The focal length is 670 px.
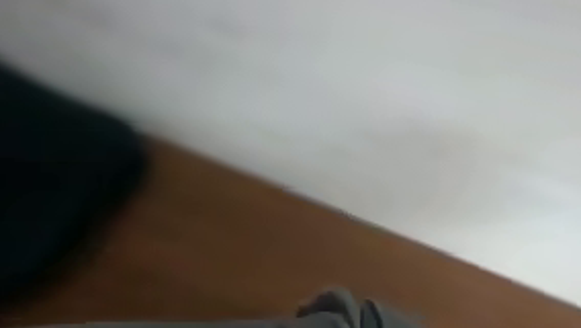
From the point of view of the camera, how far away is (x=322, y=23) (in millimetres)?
564

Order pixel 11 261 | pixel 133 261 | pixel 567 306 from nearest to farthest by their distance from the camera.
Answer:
pixel 11 261 → pixel 133 261 → pixel 567 306

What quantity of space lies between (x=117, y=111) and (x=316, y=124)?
0.216 meters

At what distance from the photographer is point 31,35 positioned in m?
0.678

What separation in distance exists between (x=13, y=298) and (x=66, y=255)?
0.059m

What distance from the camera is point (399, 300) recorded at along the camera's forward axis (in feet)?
2.176

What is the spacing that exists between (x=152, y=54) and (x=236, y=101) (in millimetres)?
88

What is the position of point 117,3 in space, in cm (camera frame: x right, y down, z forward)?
(-15.0, -13.9, 61.6)

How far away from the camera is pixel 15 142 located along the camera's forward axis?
0.618 meters

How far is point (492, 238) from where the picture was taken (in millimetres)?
680

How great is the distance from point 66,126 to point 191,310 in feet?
0.678

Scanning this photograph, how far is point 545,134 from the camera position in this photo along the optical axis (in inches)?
22.42

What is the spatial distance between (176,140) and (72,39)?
13.8 cm

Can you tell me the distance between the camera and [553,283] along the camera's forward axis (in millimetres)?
700

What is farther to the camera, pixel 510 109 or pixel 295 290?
pixel 295 290

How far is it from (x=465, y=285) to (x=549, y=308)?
0.333 ft

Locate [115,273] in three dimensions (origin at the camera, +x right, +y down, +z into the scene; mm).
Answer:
(-157, 100, 610)

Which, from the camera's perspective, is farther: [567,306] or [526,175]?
[567,306]

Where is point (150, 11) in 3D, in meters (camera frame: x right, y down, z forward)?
(-0.121, -0.132, 0.612)

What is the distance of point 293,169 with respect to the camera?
2.280 ft

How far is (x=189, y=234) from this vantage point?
655mm

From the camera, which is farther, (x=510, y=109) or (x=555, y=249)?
(x=555, y=249)

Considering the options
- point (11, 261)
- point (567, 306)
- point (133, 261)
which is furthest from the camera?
point (567, 306)
